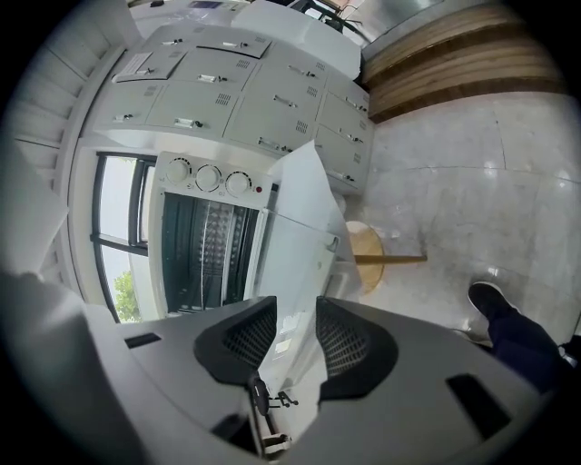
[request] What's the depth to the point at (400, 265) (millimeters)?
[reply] That's 645 mm.
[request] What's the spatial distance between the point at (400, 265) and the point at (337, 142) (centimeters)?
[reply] It's about 84.4 cm.
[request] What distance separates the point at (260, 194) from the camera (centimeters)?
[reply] It's roughly 28.9 cm from the lens.
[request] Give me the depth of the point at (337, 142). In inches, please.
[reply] Somewhere near 30.6 in.
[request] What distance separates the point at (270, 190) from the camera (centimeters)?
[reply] 29.7 cm from the camera.
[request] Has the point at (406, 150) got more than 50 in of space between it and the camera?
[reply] no
